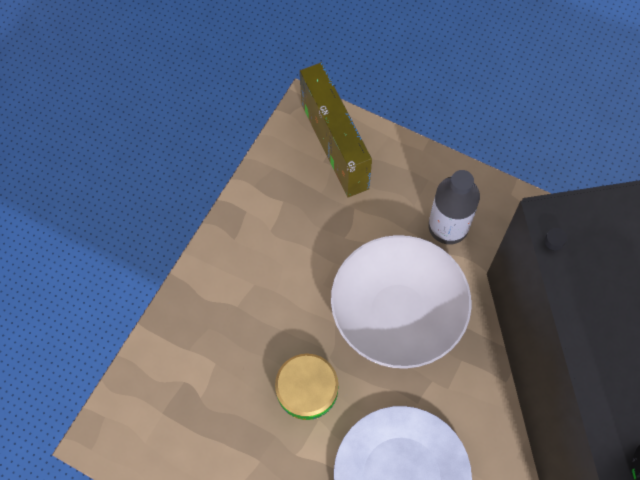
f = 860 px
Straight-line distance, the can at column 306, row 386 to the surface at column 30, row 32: 1.60 meters.
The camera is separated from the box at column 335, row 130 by 1.23 meters.
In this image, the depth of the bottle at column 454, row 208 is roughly 1.16 meters.
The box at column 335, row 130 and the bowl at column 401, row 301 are 0.26 meters apart.
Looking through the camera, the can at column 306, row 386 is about 1.15 meters away.
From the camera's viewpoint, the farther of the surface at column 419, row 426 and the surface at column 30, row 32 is the surface at column 30, row 32.
